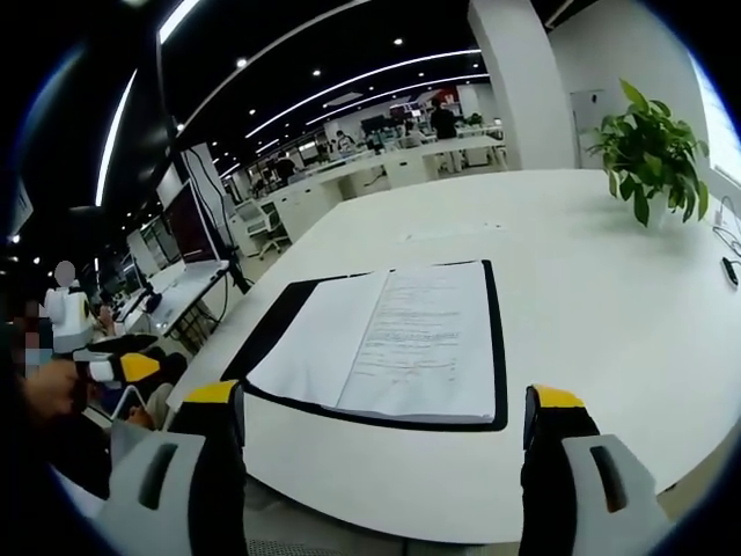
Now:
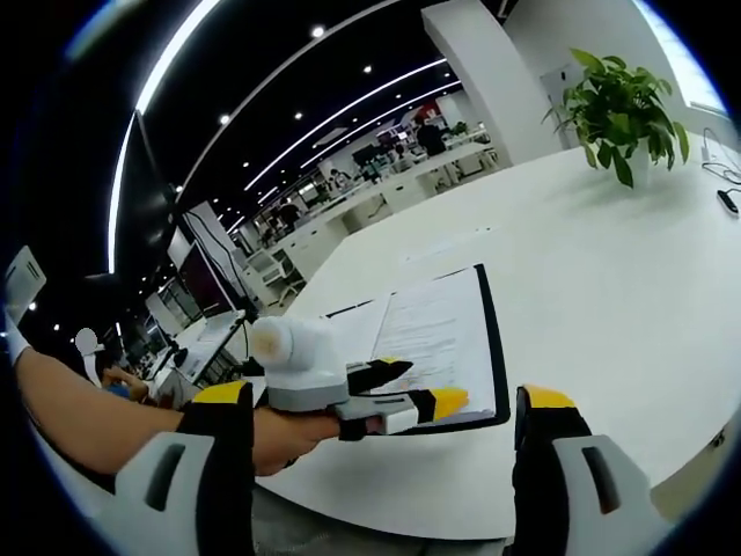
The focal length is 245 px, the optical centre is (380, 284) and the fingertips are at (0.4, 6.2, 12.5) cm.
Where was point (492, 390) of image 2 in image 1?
[493, 395]
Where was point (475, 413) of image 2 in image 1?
[475, 416]
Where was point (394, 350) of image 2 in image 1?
[389, 333]
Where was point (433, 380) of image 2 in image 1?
[432, 374]
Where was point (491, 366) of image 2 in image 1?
[493, 369]
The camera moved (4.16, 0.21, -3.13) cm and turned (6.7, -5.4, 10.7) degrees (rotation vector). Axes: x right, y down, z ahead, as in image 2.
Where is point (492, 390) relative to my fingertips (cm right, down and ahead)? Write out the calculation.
In image 1: (493, 395)
Lens distortion: too large to triangulate
Estimated depth ≈ 22.7 cm
Right of the camera ≈ 12.1 cm
Down from the camera ≈ 11.5 cm
From the fingertips = (right, down, depth) - fingertips = (12.1, 11.5, 22.7) - (0.4, 6.2, 12.5) = (11.7, 5.3, 10.2) cm
Would the fingertips close on that exact spot? no
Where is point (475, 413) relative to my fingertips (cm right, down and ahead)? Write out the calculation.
In image 1: (475, 416)
Lens distortion: too large to triangulate
Estimated depth ≈ 21.7 cm
Right of the camera ≈ 9.9 cm
Down from the camera ≈ 13.4 cm
From the fingertips = (right, down, depth) - fingertips = (9.9, 13.4, 21.7) - (0.4, 6.2, 12.5) = (9.5, 7.2, 9.2) cm
Would the fingertips close on that exact spot? no
